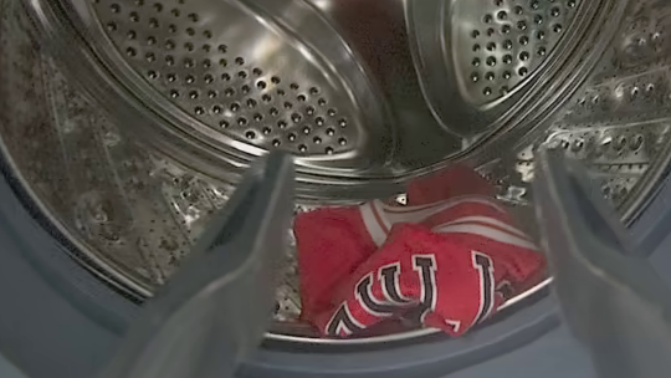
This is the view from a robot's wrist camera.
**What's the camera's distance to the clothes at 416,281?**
Maybe 13.5 in.

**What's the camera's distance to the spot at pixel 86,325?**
Maybe 11.4 in.

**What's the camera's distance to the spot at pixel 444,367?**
Maybe 12.8 in.

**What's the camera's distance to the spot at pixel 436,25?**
Maybe 22.6 in.

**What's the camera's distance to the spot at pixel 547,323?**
Maybe 12.3 in.

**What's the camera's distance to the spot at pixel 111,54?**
Maybe 22.6 in.

